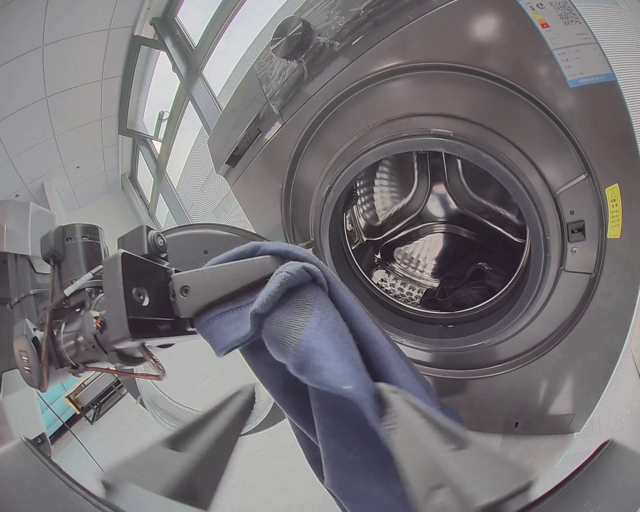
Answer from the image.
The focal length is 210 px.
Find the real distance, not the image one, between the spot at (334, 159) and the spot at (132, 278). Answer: around 10.2 inches
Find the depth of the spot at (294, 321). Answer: around 3.6 inches
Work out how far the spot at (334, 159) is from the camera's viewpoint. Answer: around 10.7 inches
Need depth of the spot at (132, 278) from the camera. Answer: around 3.5 inches
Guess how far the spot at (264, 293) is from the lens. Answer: around 3.8 inches
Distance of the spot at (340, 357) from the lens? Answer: around 3.3 inches
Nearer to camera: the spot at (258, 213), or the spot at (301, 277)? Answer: the spot at (301, 277)
